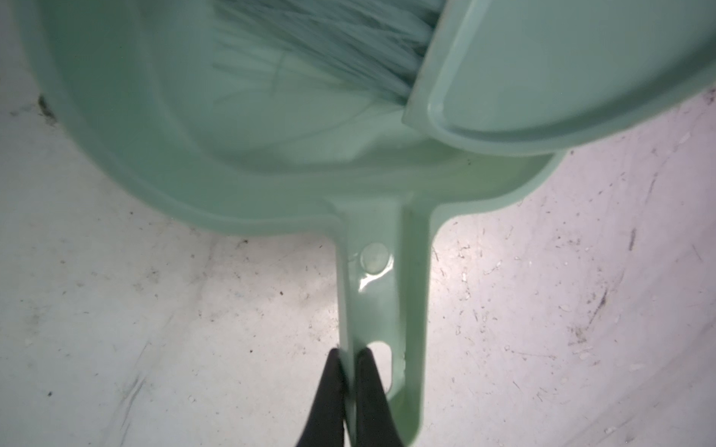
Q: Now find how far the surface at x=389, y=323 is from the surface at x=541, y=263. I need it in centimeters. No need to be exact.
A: It's about 10cm.
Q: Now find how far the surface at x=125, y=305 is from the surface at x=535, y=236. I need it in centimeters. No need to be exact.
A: It's about 21cm.
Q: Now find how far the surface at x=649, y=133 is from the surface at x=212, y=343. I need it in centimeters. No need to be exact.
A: It's about 23cm.
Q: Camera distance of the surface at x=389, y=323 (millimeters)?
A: I'd say 82mm.
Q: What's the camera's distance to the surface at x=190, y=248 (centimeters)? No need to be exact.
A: About 12cm.
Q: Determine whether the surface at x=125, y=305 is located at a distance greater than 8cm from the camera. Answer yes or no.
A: Yes.
